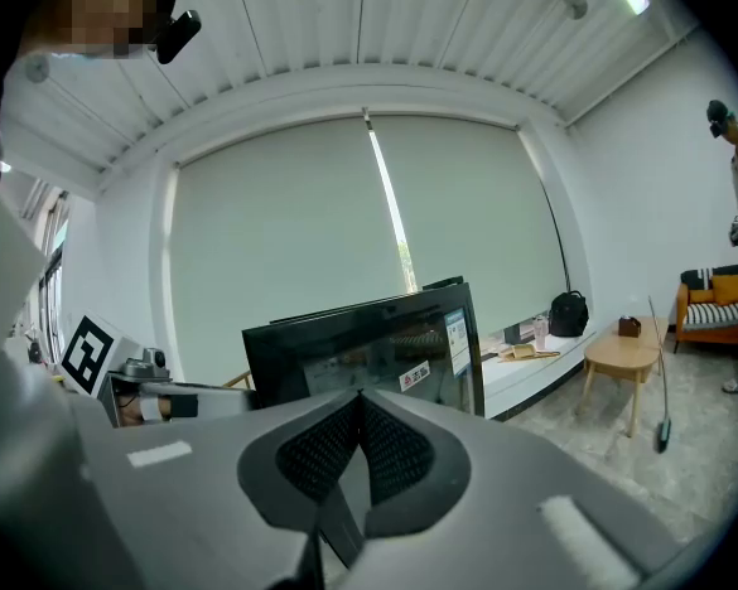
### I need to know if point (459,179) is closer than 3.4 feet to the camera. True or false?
False

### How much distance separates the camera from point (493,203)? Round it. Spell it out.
Five feet

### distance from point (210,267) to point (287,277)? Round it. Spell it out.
Two feet

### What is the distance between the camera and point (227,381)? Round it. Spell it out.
Four feet

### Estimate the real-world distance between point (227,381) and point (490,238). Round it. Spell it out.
Eight feet

